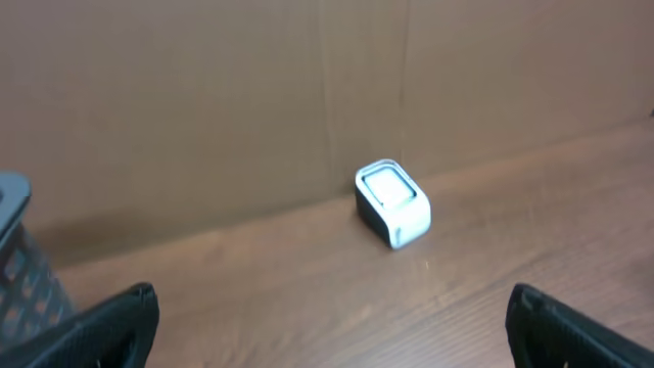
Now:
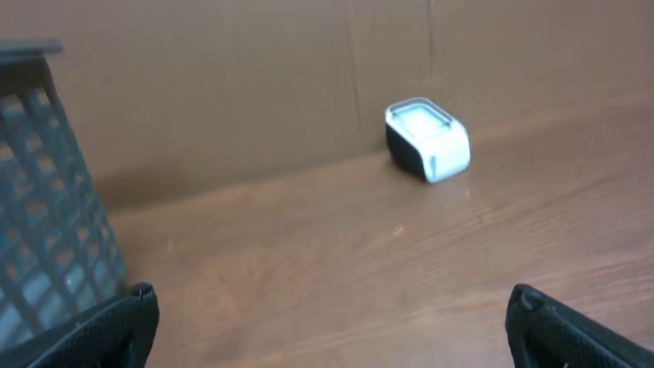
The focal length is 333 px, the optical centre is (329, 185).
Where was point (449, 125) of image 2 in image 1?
[414, 195]
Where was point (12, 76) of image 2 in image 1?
out of view
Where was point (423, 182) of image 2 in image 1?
[388, 247]
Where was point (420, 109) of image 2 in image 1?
[388, 170]
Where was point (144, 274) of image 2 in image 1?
hidden
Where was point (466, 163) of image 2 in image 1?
[427, 226]
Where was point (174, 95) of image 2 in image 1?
[137, 150]
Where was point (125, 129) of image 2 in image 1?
[82, 182]
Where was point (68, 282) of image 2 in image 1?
out of view
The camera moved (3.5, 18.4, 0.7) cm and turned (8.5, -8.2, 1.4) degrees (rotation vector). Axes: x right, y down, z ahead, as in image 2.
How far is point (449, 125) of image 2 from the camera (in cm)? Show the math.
Same point in image 1: (414, 195)
Lens distortion: small
Corrected for the turn = (414, 195) rotated by (-8.5, 8.2, -1.4) degrees = (470, 244)
Shift in y = 244 - 125 = 119 px
Pixels from centre = 244 - 185 = 59 px
Depth = (focal length * move down - pixels from centre * move ahead) / shift = (333 * 18.4 - 59 * 0.7) / 119 = (6127.2 - 41.3) / 119 = 6085.9 / 119 = 51.1 cm
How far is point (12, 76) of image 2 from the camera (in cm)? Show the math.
Same point in image 1: out of view, so can't triangulate
Depth: about 24.8 cm
